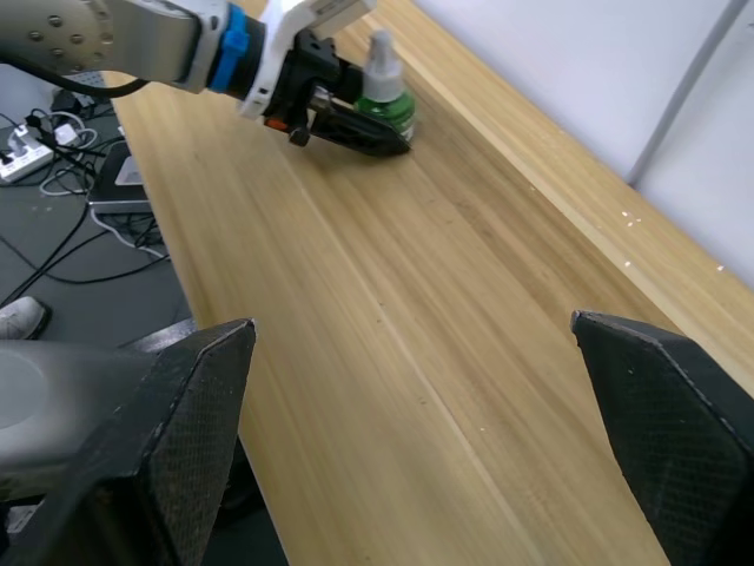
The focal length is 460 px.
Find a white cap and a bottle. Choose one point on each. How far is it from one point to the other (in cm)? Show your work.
White cap: at (383, 70), depth ≈ 31.5 cm
Bottle: at (385, 99), depth ≈ 32.6 cm
Gap across the image ≈ 1.6 cm
Depth gap = 32.6 − 31.5 = 1.1 cm
Total distance = √(gap across the image² + depth gap²) = √(1.6² + 1.1²) = 1.9 cm
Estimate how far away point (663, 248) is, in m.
0.284
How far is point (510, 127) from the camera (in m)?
0.346
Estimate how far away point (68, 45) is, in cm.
23.5
